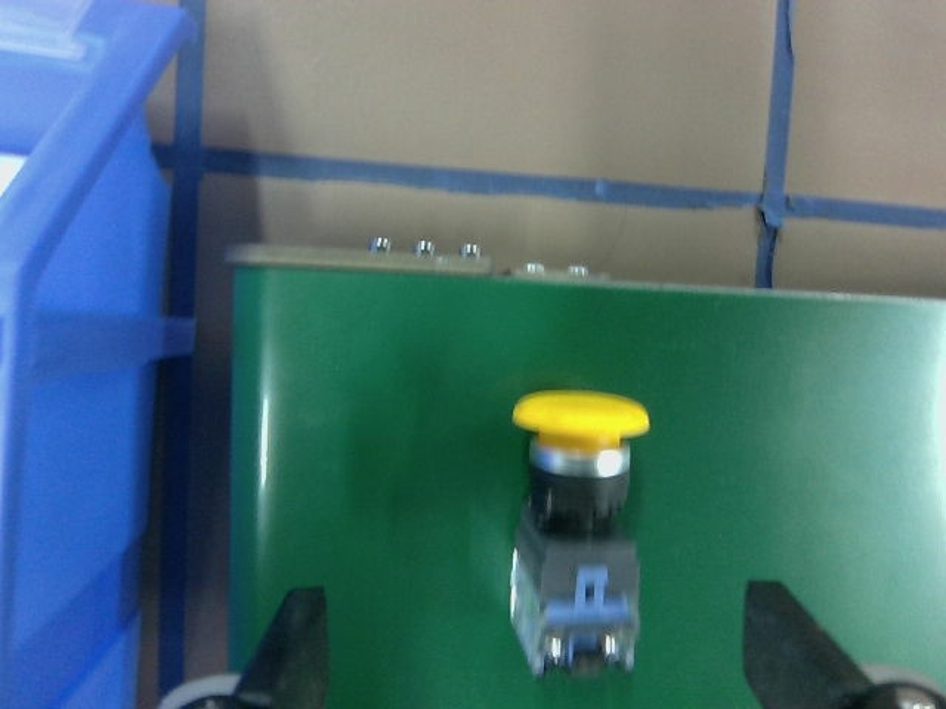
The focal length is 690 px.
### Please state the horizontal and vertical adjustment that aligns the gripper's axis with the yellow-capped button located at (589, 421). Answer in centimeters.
2.1 centimeters to the right, then 3.2 centimeters up

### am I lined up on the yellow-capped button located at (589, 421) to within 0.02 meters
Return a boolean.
false

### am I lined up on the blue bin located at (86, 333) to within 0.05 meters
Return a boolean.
false

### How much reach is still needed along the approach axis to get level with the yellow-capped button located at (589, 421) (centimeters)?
5.1 centimeters

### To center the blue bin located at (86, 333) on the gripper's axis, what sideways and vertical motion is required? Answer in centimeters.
11.0 centimeters to the left, then 6.2 centimeters up

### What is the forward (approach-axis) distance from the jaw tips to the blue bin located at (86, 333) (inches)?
0.6 inches

